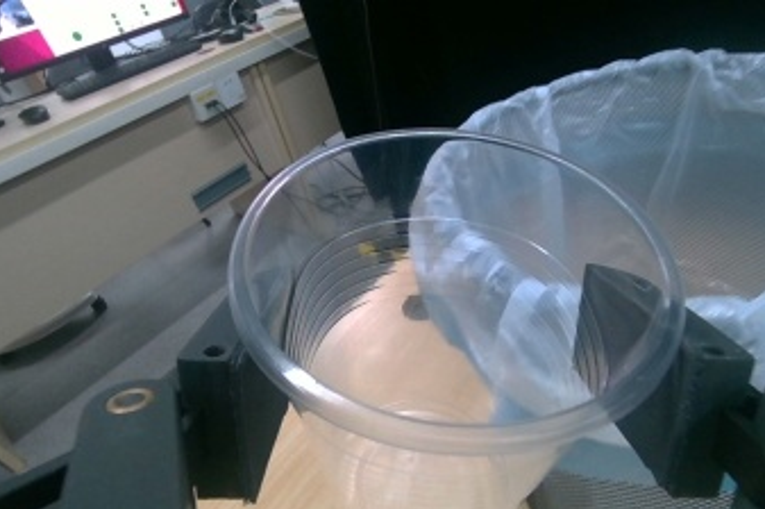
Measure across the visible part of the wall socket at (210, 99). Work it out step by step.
Physical span ≈ 16.1 cm
Edges: (194, 108), (241, 85)
Apparent span = √((241 - 194)² + (108 - 85)²) = 52 px
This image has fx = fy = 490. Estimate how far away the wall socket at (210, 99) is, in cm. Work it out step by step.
Distance from the camera = focal length · physical span / apparent span = 490 · 16.1 / 52 = 151.7 cm
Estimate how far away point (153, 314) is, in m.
1.769
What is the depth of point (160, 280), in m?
1.943
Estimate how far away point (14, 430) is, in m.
1.468
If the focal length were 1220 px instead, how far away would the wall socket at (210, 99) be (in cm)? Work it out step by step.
Distance from the camera = focal length · physical span / apparent span = 1220 · 16.1 / 52 = 377.7 cm
